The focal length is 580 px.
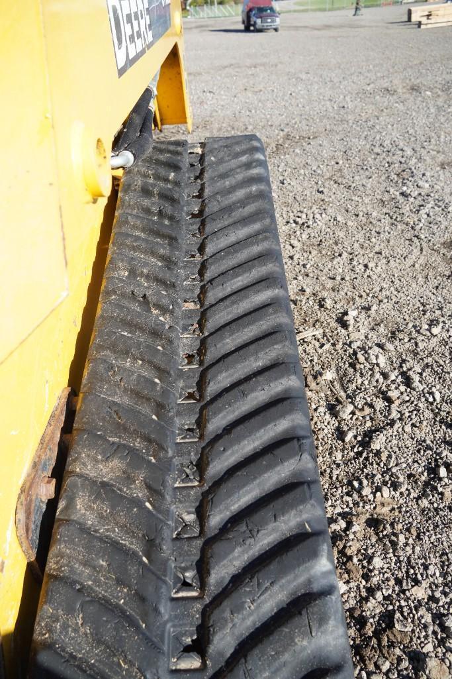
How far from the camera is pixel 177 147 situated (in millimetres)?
1848

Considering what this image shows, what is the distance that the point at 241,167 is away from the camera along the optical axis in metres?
1.90

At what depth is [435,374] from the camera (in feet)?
7.98

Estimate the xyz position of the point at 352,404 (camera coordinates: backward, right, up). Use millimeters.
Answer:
(-2307, 502, -258)

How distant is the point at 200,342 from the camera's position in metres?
1.41

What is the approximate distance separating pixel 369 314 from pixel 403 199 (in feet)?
5.16

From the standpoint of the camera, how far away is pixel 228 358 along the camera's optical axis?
1.38 m

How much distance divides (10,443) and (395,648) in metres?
1.23

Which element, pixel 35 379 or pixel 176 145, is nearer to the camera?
pixel 35 379

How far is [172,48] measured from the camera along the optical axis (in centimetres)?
265

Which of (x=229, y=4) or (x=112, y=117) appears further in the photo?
(x=229, y=4)

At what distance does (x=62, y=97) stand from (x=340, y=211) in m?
3.20

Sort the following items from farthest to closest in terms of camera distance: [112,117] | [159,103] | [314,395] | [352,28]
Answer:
[352,28] → [159,103] → [314,395] → [112,117]

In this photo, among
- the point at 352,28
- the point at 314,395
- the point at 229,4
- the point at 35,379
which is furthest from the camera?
the point at 229,4

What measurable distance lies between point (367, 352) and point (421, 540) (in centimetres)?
95

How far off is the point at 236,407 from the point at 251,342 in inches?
7.7

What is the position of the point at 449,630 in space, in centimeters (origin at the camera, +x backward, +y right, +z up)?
(-156, 60, -78)

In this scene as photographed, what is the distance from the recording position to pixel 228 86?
27.2 feet

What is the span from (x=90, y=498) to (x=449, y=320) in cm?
219

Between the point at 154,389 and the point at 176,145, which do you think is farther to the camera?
the point at 176,145

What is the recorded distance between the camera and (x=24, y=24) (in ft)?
2.64

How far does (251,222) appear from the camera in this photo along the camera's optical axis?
1.71 metres

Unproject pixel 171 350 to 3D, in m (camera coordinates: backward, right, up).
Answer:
(-1.32, -0.12, -0.03)
